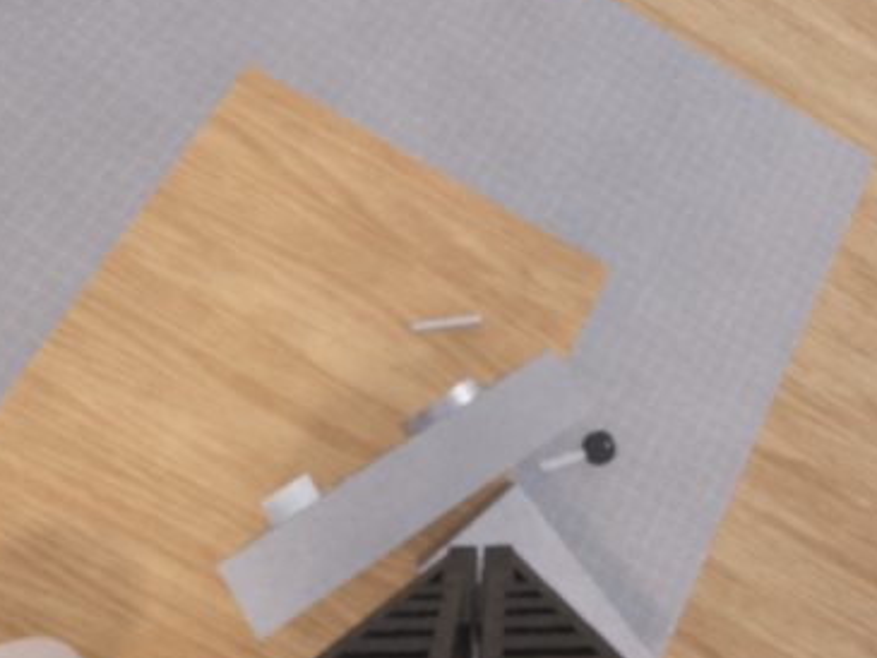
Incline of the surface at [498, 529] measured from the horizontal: 0°
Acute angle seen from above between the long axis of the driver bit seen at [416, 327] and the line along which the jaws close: 7°
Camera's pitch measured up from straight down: 10°
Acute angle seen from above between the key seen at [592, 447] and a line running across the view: 15°
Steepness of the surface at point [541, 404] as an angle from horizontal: 0°
